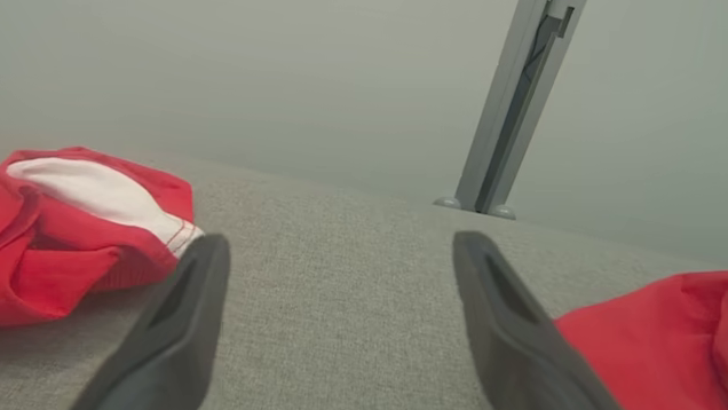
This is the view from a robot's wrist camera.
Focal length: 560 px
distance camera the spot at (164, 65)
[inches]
27.5 inches.
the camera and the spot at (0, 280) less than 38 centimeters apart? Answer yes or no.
Yes.
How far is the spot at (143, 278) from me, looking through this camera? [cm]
24.6 centimeters.
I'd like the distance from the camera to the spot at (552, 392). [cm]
7.0 centimeters.
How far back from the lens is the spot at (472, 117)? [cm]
70.2 centimeters.
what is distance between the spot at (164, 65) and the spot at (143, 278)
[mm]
521 millimeters.
